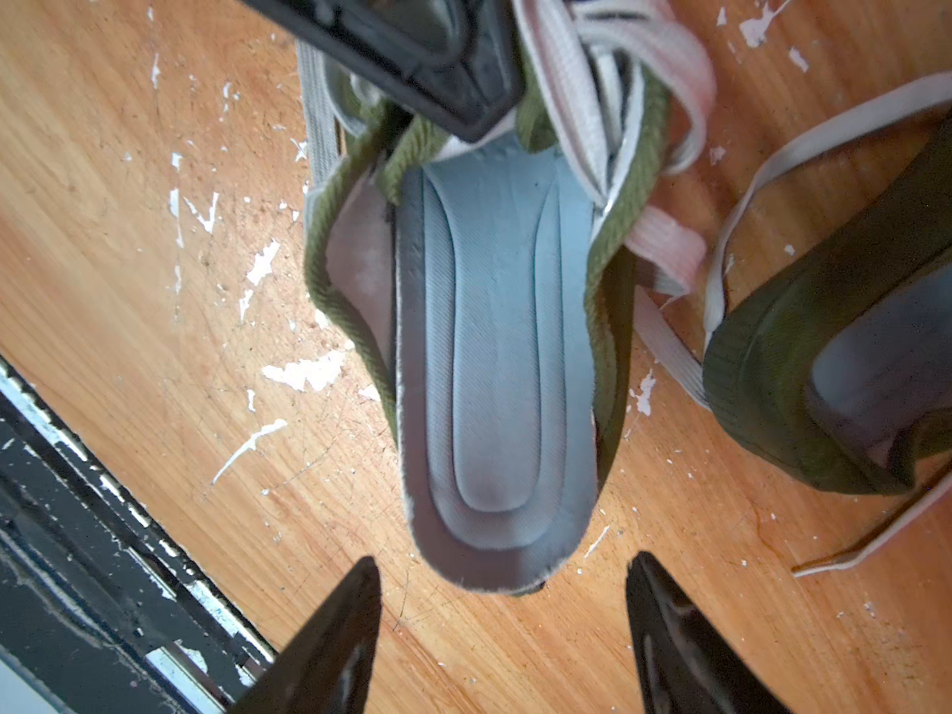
EE-frame vertical error the insole at column 478, row 325 - Up 4.4 centimeters.
the insole at column 478, row 325 approach depth from the fingertips - 3.9 centimeters.
sideways offset of the insole at column 478, row 325 from fingertips - Left 0.9 centimeters.
